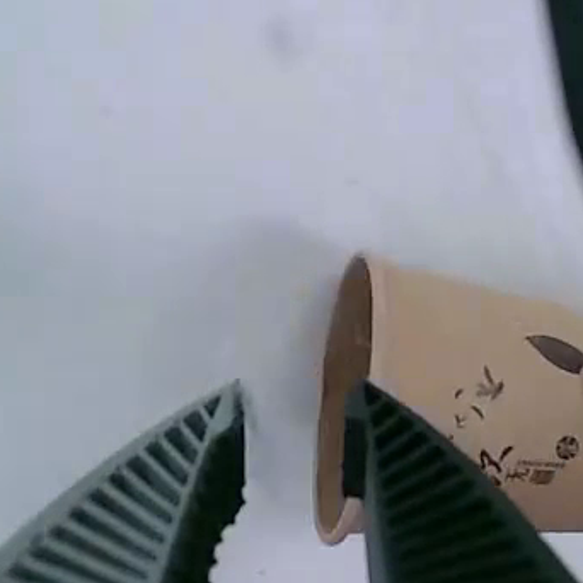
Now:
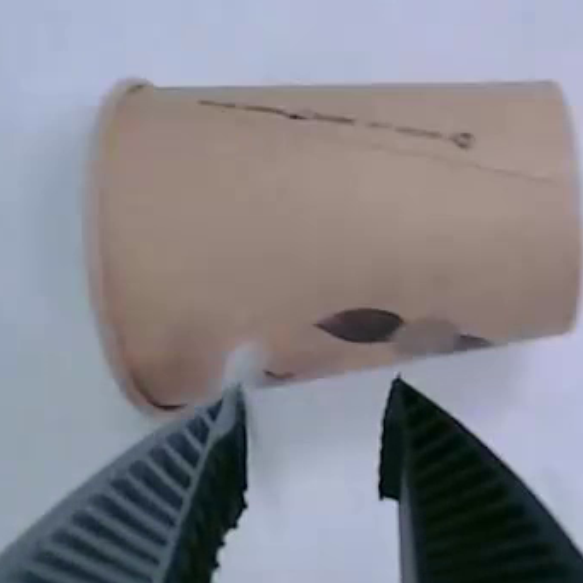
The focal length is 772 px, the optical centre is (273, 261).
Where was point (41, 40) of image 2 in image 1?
out of view
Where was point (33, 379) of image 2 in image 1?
out of view
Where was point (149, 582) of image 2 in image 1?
on the gripper
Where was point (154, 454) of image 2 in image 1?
on the gripper
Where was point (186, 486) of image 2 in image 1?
on the gripper
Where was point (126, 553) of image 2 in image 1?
on the gripper
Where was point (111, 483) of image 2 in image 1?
on the gripper
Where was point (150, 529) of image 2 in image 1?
on the gripper
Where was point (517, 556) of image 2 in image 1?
on the gripper
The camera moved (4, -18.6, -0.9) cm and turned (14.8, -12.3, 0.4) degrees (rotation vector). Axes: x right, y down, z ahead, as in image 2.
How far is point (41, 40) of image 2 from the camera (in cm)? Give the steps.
In image 1: out of view, so can't triangulate
Depth by eye ≈ 18.8 cm
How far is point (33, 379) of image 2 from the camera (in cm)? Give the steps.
In image 1: out of view, so can't triangulate
Depth by eye ≈ 19.9 cm
